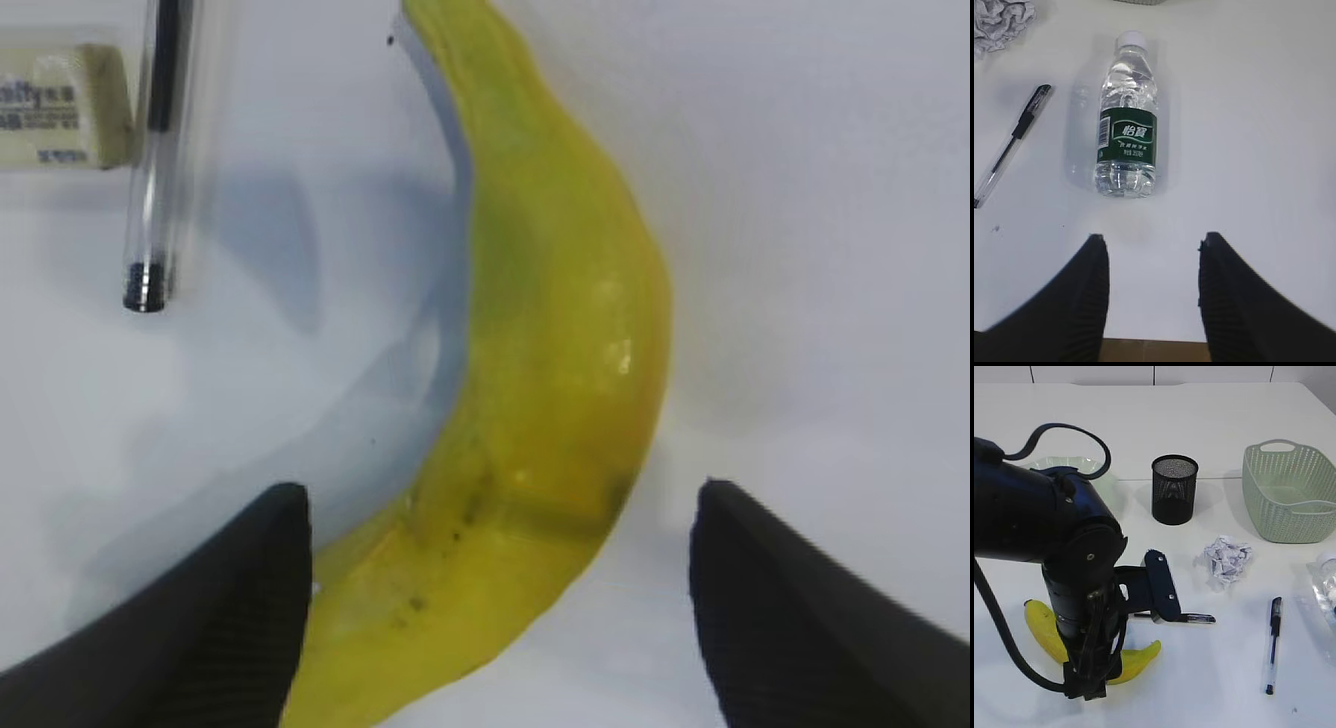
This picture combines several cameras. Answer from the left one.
<question>Shift the hand to face the eraser at (61, 103): how much over and up or down? Reply in plain English.</question>
<answer>8.0 cm to the left and 6.4 cm up to line up with the eraser at (61, 103).</answer>
<question>Depth estimate for the eraser at (61, 103), please. Reply in plain English.</question>
<answer>The depth is 13.7 cm.</answer>
